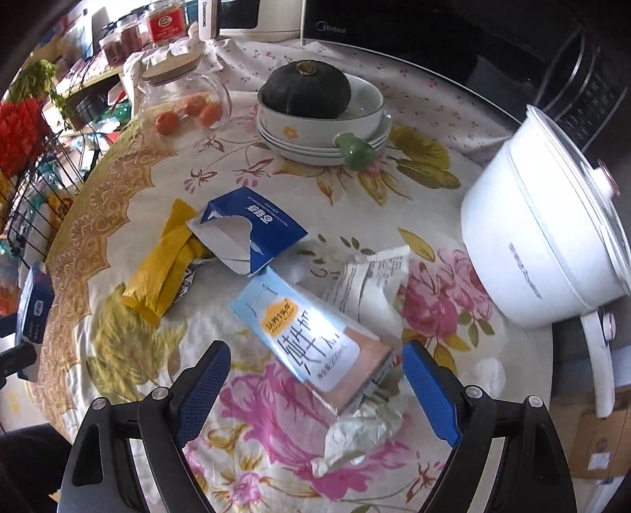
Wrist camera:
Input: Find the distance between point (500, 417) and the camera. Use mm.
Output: I'd say 56 millimeters.
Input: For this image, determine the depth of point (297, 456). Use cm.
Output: I'd say 16.5 centimeters.
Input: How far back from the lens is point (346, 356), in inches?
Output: Point (346, 356) sits about 4.9 inches away.
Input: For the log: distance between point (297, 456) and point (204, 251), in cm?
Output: approx 19.9 centimeters
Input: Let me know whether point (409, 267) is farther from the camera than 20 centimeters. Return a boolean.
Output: true
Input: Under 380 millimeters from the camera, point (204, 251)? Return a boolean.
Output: true
